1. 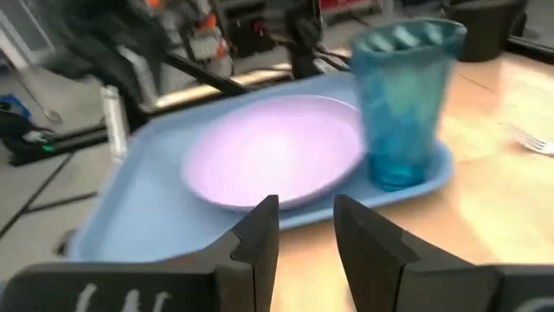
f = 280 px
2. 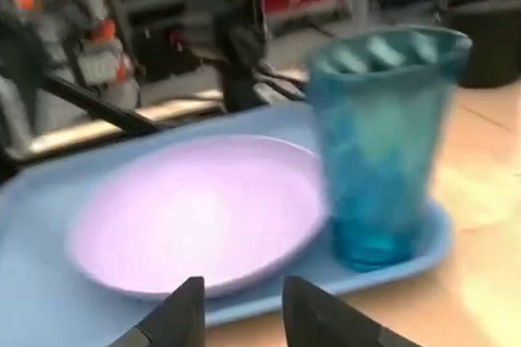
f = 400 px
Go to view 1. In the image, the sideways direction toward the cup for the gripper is right.
